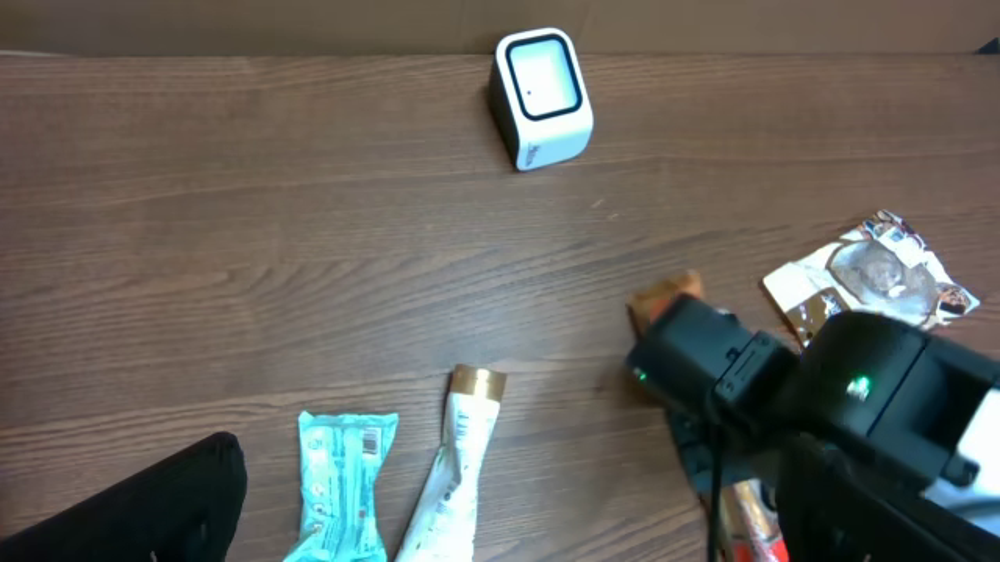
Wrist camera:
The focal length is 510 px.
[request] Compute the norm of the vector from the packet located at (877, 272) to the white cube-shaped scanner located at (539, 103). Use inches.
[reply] Approximately 17.5 inches.
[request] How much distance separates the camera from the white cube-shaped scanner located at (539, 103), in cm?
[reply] Somewhere near 53.0 centimeters.
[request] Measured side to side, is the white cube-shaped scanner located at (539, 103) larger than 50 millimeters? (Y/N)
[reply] Y
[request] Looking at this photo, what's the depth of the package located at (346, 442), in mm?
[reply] The depth is 439 millimeters.
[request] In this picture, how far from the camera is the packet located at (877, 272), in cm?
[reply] The camera is 59.3 centimeters from the packet located at (877, 272).
